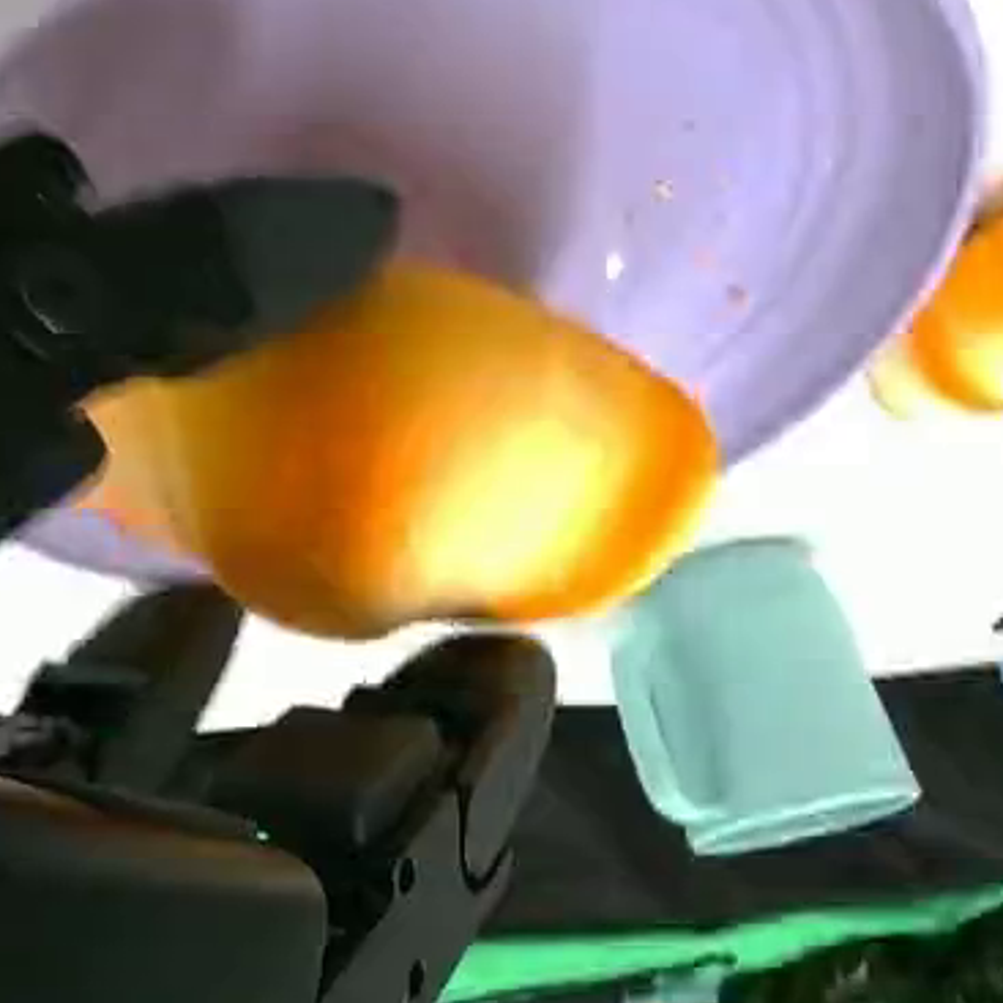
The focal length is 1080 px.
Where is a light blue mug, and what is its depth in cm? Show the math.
Pixel: (761, 733)
Edges: (632, 754), (860, 654)
Size in pixels = √((860 − 632)² + (754 − 654)²) = 249 px
Actual size ≈ 8.6 cm
Distance = focal length × actual size ÷ size in pixels = 1080 × 8.6 ÷ 249 = 37.3 cm
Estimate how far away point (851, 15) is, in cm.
15.7
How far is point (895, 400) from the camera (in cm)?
25.8
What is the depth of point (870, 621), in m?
0.490
